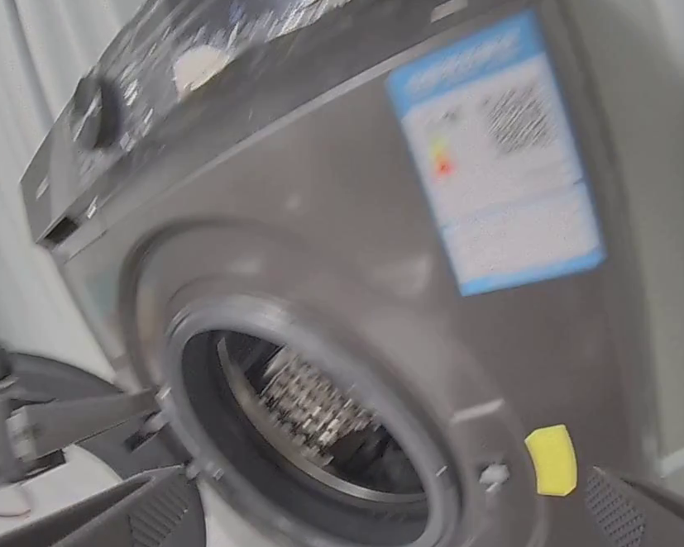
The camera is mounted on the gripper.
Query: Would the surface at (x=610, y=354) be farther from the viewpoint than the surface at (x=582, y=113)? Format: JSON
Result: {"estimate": true}
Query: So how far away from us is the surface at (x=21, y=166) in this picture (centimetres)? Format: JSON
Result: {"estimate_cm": 137.9}
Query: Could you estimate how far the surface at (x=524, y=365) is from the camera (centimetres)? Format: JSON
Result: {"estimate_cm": 21.2}
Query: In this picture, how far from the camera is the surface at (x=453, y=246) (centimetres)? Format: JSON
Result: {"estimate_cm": 20.3}
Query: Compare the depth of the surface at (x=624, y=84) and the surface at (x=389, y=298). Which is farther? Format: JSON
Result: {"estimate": "surface at (x=624, y=84)"}
